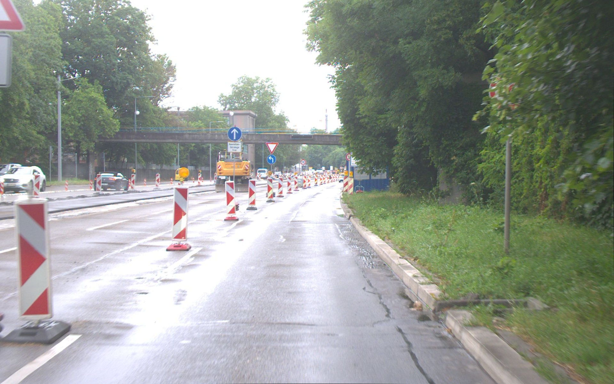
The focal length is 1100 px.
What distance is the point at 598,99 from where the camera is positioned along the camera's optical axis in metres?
8.19

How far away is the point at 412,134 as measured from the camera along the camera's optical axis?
4007 centimetres

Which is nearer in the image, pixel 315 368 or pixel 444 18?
pixel 315 368

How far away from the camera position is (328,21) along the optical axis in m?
37.4

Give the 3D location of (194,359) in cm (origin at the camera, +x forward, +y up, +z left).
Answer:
(903, -140, 91)

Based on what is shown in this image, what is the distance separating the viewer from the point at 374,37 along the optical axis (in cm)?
3289

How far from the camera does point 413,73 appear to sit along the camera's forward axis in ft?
114

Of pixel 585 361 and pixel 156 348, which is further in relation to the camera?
pixel 156 348

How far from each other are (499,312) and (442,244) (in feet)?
24.0

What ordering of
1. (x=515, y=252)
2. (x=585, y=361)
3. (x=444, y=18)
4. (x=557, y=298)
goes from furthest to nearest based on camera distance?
(x=444, y=18) → (x=515, y=252) → (x=557, y=298) → (x=585, y=361)

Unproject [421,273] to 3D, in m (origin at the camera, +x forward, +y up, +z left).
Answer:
(15.28, -1.18, -1.63)

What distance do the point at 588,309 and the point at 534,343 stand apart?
0.70m

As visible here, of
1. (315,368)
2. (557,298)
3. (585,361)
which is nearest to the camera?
(585,361)

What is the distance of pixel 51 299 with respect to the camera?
9.90 metres

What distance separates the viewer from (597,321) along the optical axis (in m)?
9.29

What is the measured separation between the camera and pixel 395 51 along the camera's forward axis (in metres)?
32.9

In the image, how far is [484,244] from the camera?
17.6 meters

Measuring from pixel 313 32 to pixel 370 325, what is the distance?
27638mm

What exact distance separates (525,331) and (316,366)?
1931 mm

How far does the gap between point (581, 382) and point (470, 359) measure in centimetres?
181

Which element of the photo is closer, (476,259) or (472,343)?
(472,343)

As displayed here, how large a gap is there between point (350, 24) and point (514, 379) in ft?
86.0

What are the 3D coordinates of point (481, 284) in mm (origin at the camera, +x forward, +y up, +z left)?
(12609, -1108, -2029)
